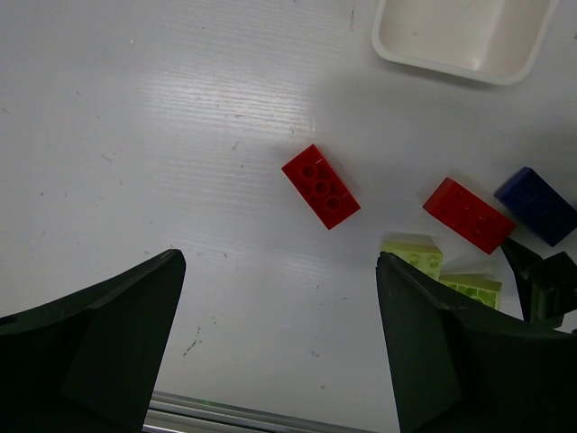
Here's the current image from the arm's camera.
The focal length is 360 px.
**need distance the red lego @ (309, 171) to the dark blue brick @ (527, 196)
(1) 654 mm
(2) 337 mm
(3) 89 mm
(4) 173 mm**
4

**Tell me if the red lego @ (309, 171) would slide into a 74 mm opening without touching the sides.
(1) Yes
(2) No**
1

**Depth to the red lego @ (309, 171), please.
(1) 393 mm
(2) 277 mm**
2

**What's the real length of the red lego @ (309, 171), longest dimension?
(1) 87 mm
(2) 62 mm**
2

